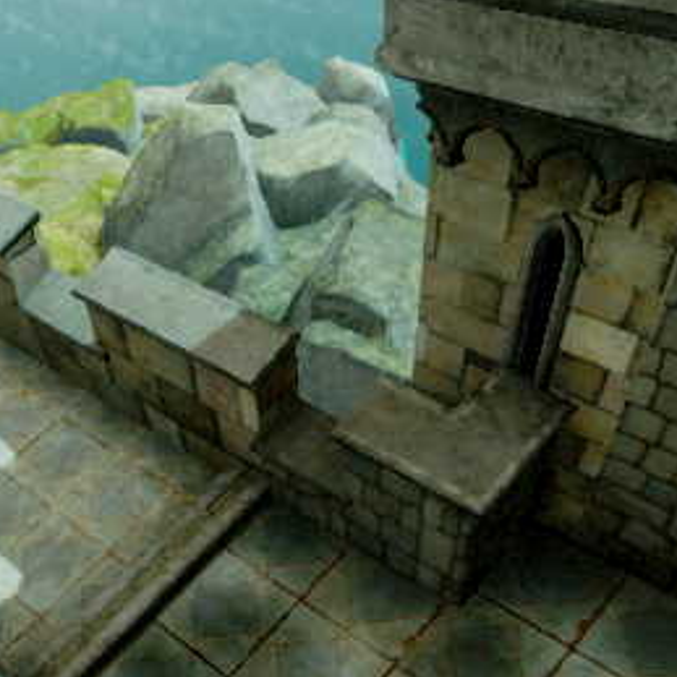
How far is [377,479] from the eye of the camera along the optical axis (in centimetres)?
690

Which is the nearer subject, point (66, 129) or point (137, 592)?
point (137, 592)

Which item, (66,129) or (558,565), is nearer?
(558,565)

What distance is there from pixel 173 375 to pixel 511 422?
3.13 meters

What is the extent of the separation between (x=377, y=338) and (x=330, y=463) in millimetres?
15016

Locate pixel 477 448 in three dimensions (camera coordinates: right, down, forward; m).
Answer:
(0.99, 0.86, 6.61)

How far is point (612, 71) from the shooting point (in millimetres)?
5181

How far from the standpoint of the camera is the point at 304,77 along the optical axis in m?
60.0

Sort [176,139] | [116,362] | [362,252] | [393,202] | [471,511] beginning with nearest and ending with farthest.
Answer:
[471,511]
[116,362]
[362,252]
[176,139]
[393,202]

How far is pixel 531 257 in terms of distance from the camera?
21.0ft

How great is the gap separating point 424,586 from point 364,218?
694 inches

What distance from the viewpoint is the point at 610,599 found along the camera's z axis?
741cm

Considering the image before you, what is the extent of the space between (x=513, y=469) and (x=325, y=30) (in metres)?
62.6

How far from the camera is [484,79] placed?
558 cm

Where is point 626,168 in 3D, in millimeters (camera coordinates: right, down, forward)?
(1567, -895, 5644)

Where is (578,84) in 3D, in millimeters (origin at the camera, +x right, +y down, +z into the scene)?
(1208, -1286, 5319)

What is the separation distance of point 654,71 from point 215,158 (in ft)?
72.3

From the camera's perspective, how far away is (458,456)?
21.5 feet

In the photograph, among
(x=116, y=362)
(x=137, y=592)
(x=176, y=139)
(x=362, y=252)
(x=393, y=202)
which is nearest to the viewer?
(x=137, y=592)

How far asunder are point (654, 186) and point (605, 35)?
3.29 feet

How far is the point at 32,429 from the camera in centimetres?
926

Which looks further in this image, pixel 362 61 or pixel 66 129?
pixel 362 61

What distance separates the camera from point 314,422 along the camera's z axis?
786 cm
